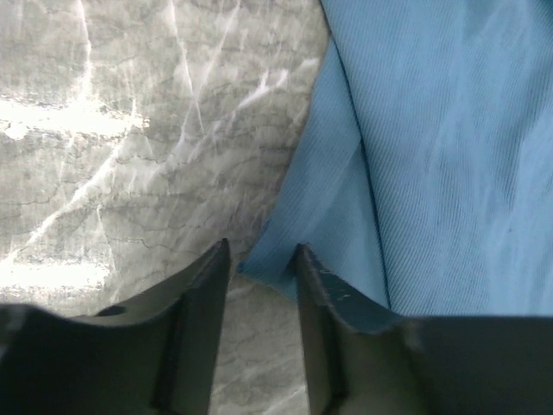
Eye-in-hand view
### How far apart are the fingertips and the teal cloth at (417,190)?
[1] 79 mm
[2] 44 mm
1

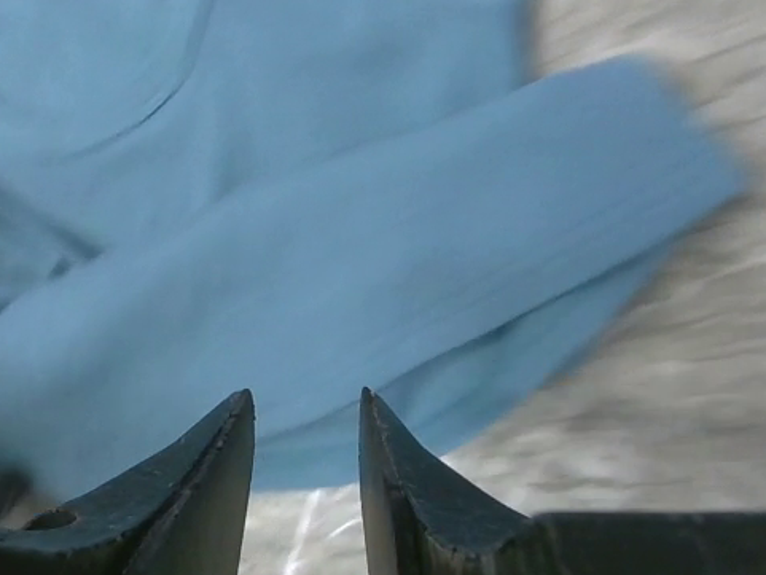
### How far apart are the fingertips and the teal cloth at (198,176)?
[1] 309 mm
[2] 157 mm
2

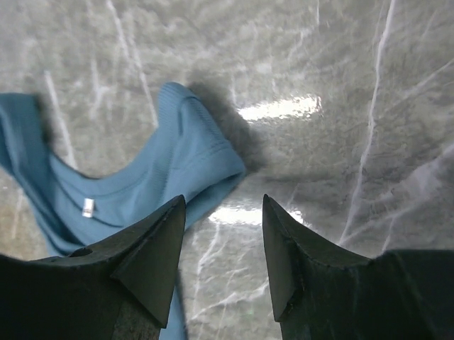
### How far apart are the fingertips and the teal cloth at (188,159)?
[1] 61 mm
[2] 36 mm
2

